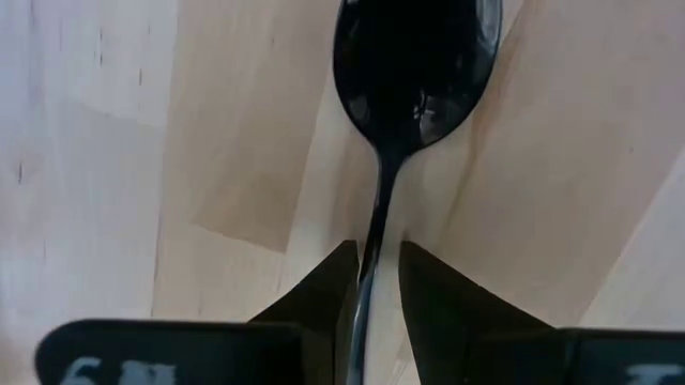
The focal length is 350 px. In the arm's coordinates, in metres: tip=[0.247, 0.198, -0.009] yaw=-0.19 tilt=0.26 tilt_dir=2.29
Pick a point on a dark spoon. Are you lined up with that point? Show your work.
Dark spoon: at (416, 66)
Where the gripper would land: (377, 256)
Error right in the picture ≈ 0.010 m
Error up in the picture ≈ 0.056 m
Picture right, in the arm's axes = (cos(yaw), sin(yaw)) = (cos(-0.19), sin(-0.19)) = (0.982, -0.189)
Picture up, in the arm's axes = (-sin(yaw), cos(yaw)) = (0.189, 0.982)
Move = error right × picture right + error up × picture up = 0.010 × (0.982, -0.189) + 0.056 × (0.189, 0.982) = (0.020, 0.053) m
Target = tip + move = (0.247, 0.198) + (0.020, 0.053) = (0.267, 0.251) m
Distance to move = √(0.020² + 0.053²) = 0.057 m
Lined up (within 0.02 m)? 0.057 ≥ 0.02, so no
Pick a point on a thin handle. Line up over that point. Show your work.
Thin handle: at (375, 229)
Where the gripper would land: (377, 256)
Error right in the picture ≈ -0.001 m
Error up in the picture ≈ 0.009 m
Picture right, in the arm's axes = (cos(yaw), sin(yaw)) = (cos(-0.19), sin(-0.19)) = (0.982, -0.189)
Picture up, in the arm's axes = (-sin(yaw), cos(yaw)) = (0.189, 0.982)
Move = error right × picture right + error up × picture up = -0.001 × (0.982, -0.189) + 0.009 × (0.189, 0.982) = (0.001, 0.009) m
Target = tip + move = (0.247, 0.198) + (0.001, 0.009) = (0.248, 0.207) m
Distance to move = √(0.001² + 0.009²) = 0.009 m
Lined up before the move (within 0.02 m)? 0.009 < 0.02, so yes
